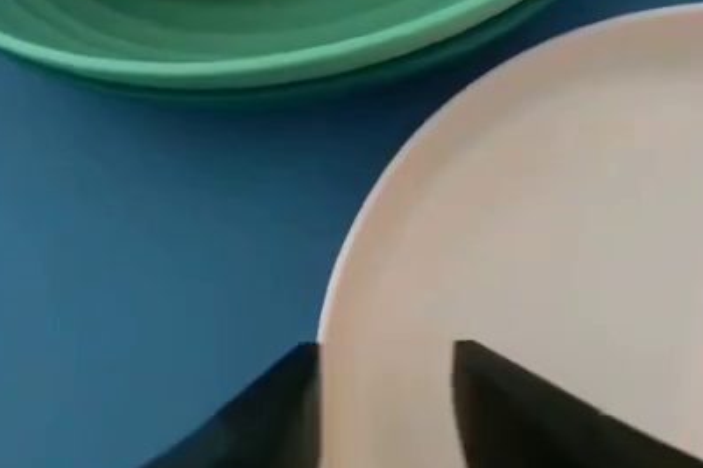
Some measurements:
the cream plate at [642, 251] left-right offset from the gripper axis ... right by 7.1 cm
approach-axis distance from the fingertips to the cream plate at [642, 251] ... 4.4 cm
